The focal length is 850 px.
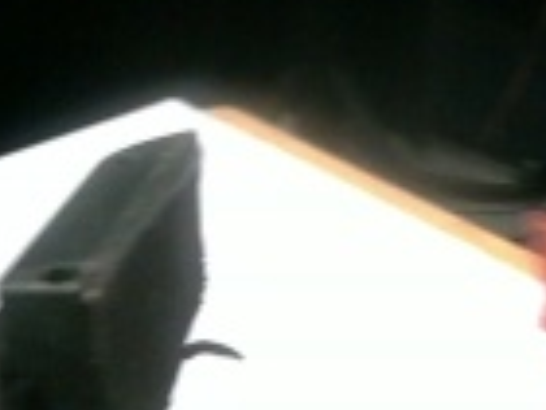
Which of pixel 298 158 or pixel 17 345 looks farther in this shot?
pixel 298 158

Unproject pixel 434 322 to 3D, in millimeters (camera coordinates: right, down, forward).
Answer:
(106, 75, 544)

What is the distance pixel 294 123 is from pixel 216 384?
139.9 centimetres

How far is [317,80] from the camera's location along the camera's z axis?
1810mm

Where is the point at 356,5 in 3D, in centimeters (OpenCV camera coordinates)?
(18.4, -43.0, 180.2)

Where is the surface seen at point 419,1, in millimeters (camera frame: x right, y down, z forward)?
(309, -425, 1734)

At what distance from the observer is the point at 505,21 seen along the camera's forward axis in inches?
65.70

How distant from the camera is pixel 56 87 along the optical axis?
154.2 centimetres

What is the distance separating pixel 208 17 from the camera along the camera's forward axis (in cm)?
170.0

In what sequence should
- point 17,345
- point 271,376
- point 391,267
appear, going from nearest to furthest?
1. point 17,345
2. point 271,376
3. point 391,267

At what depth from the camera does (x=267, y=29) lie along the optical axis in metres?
1.807

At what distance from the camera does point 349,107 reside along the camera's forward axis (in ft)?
6.043

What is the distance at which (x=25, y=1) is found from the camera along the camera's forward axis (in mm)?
1445

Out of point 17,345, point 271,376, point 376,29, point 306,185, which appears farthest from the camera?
point 376,29

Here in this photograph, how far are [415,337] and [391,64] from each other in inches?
54.81

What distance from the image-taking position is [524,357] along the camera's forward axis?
0.511 m

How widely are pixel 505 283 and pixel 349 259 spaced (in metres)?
0.111

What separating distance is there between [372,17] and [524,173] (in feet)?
1.650

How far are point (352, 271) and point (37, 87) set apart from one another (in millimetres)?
1060

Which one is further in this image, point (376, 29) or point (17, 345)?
point (376, 29)

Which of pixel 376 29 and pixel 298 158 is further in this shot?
pixel 376 29

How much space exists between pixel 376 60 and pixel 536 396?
1467mm

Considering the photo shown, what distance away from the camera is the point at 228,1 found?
171.7 cm
